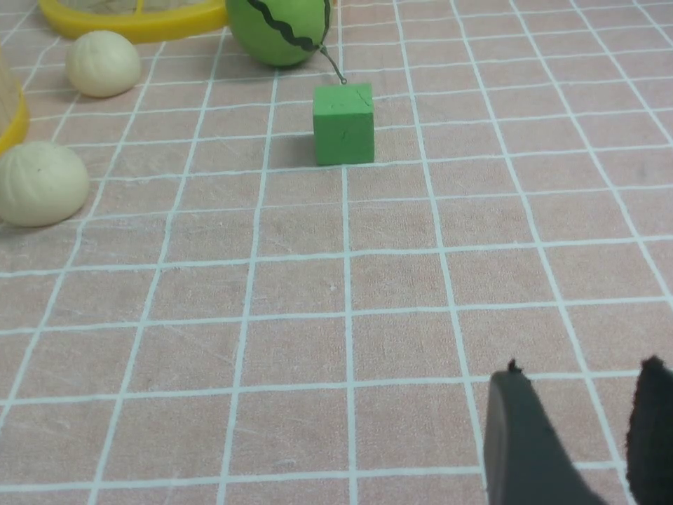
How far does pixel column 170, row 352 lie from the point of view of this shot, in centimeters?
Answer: around 30.0 centimeters
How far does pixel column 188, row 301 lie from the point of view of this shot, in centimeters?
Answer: around 32.5 centimeters
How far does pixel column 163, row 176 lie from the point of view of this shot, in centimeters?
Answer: around 40.7 centimeters
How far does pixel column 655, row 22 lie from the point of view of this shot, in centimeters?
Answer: around 52.9 centimeters
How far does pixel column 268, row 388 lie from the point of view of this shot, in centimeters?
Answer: around 28.1 centimeters
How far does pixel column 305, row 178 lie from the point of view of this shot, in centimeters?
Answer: around 39.8 centimeters
